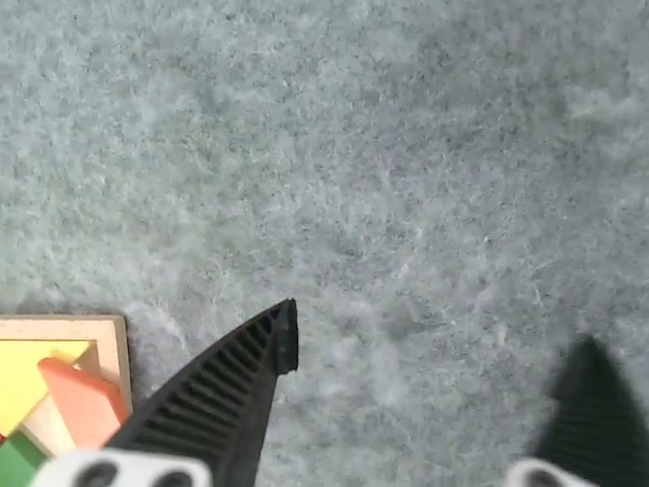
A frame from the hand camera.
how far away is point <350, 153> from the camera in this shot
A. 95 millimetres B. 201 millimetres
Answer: B. 201 millimetres
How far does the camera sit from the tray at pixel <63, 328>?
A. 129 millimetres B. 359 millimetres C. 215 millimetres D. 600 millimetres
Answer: C. 215 millimetres
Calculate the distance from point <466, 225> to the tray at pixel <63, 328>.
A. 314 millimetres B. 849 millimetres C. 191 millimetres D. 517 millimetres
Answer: C. 191 millimetres
